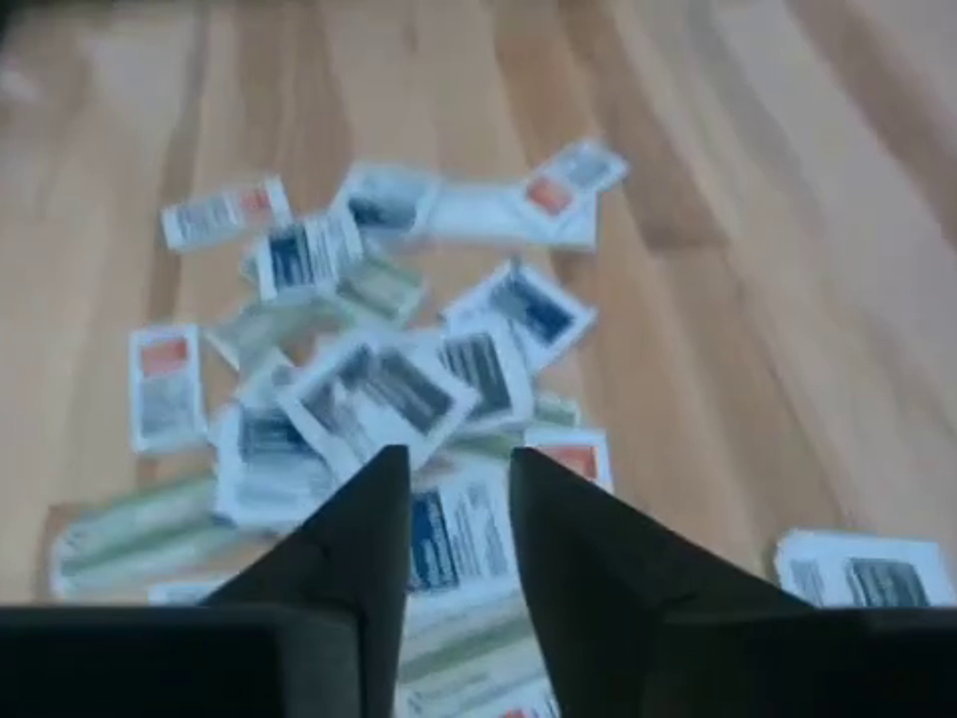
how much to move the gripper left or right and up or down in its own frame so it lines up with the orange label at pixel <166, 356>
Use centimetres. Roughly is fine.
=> left 12 cm; down 4 cm
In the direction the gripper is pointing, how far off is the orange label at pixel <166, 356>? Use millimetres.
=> 175 mm
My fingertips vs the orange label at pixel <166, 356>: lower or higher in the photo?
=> lower
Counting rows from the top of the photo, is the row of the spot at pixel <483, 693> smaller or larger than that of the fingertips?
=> larger
